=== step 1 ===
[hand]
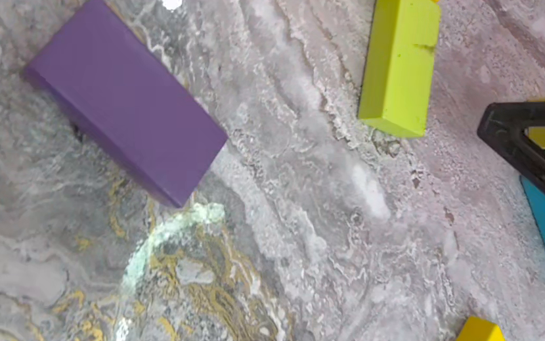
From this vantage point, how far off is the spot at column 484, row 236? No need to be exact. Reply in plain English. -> It's 278 millimetres away.
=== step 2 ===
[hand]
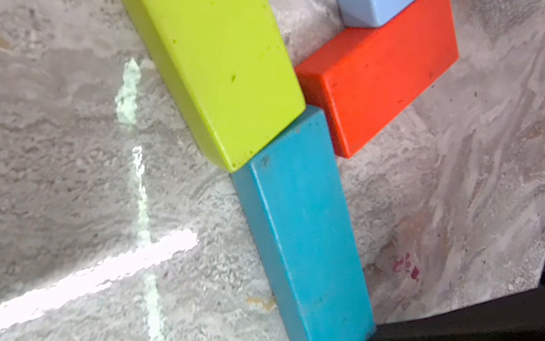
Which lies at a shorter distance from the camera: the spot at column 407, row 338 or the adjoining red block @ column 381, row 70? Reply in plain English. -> The adjoining red block @ column 381, row 70 is the nearer one.
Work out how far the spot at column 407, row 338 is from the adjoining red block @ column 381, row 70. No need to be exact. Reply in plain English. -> Looks like 92 millimetres.
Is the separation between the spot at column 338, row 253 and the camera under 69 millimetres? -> no
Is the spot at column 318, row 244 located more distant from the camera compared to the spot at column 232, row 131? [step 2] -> yes
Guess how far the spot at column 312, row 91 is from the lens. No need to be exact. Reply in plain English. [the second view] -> 135 millimetres.
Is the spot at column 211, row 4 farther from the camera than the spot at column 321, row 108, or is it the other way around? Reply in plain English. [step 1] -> The spot at column 321, row 108, by depth.
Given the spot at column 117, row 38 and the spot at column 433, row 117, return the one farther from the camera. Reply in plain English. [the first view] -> The spot at column 433, row 117 lies farther out.
